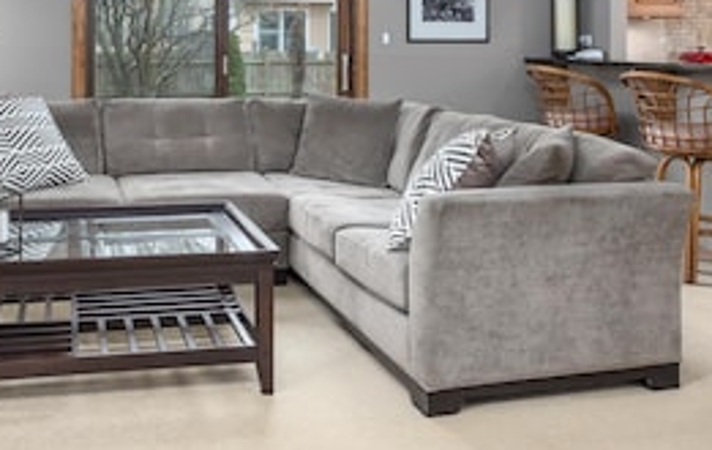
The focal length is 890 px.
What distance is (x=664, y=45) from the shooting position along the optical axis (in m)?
6.51

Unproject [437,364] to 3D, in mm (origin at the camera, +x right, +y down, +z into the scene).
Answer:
(230, 409, 2817)

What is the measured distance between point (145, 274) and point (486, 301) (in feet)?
3.45

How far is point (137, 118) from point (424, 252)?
2419 millimetres

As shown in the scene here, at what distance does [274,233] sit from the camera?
4.18 meters

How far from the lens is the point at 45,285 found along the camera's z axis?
2.65 metres

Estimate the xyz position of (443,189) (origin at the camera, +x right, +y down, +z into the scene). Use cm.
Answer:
(29, -13, 314)

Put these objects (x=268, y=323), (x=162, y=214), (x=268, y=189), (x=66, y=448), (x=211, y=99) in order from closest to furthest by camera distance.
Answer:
(x=66, y=448), (x=268, y=323), (x=162, y=214), (x=268, y=189), (x=211, y=99)

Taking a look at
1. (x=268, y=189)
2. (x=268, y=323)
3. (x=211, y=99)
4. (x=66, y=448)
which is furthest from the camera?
(x=211, y=99)

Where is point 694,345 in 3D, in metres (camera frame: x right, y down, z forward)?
(1.24, 0.43, 3.66)

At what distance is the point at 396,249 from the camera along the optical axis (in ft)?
9.92

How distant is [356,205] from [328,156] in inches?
37.7

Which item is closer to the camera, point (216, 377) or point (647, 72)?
point (216, 377)

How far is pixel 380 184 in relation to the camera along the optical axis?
4.77m

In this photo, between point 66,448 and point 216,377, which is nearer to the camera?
point 66,448

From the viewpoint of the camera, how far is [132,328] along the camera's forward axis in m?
3.08

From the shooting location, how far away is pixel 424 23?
5976 mm

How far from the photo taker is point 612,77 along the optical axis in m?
5.69

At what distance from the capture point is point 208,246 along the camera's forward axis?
2948 millimetres

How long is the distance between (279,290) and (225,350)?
50.7 inches

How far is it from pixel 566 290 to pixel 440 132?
1.49m

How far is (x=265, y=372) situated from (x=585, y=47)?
4.07 m

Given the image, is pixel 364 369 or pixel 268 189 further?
pixel 268 189
